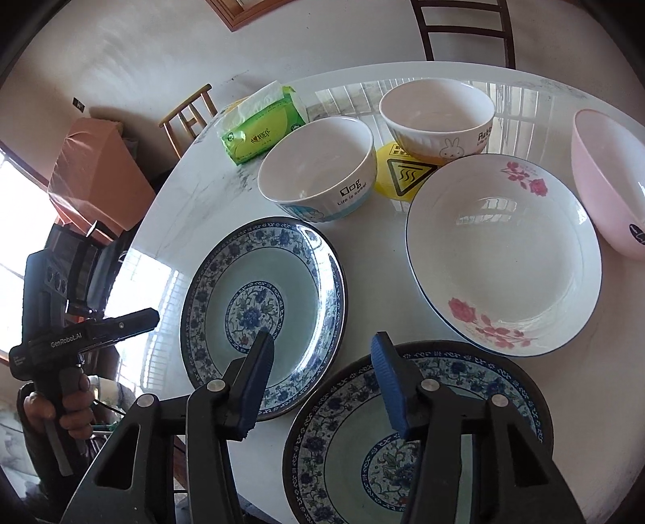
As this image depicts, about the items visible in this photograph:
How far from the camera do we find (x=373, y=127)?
278 mm

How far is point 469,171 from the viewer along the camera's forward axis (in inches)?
6.91

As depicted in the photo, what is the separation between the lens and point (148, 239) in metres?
0.43

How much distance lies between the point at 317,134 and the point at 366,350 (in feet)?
0.70

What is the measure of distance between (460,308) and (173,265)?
0.38 meters

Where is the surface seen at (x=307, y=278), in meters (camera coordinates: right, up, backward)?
(-0.012, -0.004, -0.219)

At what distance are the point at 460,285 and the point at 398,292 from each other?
5.0cm

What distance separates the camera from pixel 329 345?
0.575ft

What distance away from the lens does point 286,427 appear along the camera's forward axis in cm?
18.0

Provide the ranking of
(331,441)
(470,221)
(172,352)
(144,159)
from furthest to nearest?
(144,159) → (172,352) → (470,221) → (331,441)

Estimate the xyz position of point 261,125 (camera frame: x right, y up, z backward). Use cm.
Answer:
(-8.6, 21.4, -30.3)

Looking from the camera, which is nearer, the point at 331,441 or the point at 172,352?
the point at 331,441

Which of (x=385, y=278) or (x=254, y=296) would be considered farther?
(x=254, y=296)

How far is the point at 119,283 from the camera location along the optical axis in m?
0.44

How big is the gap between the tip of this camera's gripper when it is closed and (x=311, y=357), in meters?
0.06

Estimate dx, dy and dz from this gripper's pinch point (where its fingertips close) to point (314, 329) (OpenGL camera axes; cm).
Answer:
(-0.6, -0.8, -6.8)

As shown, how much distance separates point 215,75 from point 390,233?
1.42m

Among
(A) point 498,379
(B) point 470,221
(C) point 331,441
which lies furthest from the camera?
(B) point 470,221

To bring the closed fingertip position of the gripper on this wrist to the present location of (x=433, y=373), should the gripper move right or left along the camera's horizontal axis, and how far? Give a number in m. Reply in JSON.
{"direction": "right", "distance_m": 0.074}

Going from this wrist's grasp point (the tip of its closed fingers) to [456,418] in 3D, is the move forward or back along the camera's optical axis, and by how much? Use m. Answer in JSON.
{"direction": "back", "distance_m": 0.072}

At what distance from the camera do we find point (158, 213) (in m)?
0.46

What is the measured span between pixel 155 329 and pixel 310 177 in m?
0.31

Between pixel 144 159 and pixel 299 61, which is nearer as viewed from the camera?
pixel 299 61

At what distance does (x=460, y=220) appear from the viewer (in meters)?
0.19

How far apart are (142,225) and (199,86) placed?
1.14m

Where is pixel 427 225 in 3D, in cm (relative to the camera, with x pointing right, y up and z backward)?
(8.2, 3.7, -17.8)

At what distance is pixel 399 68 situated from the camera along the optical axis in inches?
12.87
